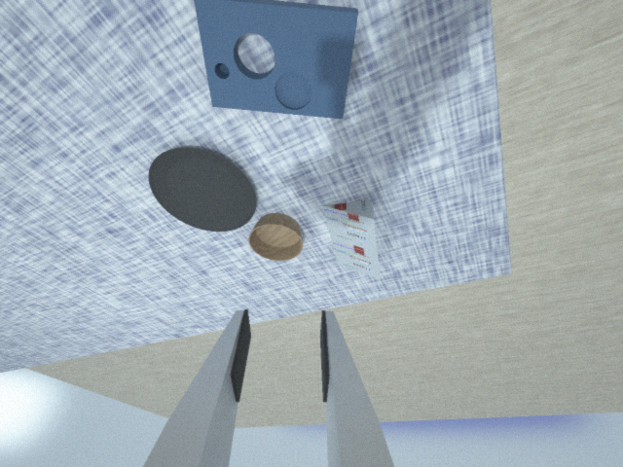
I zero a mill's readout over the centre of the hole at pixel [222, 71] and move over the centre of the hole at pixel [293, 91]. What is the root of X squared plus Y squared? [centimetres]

7.0 cm

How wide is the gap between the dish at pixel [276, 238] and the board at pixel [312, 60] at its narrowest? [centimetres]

15.0 cm

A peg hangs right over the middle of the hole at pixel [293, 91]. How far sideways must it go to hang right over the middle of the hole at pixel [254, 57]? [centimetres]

4.6 cm

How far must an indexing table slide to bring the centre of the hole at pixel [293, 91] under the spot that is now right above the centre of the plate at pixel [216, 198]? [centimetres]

19.1 cm

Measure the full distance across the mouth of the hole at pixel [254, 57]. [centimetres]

3.8 cm

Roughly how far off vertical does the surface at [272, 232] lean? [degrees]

90 deg

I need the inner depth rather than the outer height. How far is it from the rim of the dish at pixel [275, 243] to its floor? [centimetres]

2.3 cm

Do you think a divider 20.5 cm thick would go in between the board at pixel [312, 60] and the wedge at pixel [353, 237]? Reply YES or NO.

NO

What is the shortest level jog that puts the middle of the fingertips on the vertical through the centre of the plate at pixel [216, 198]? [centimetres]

20.5 cm

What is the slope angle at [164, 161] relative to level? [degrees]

23 deg

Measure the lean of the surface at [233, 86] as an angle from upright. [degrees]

90 deg

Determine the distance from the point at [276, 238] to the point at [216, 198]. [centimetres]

10.7 cm

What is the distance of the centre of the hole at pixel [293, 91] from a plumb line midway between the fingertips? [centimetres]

2.4 cm

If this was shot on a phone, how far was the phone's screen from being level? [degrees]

46 deg

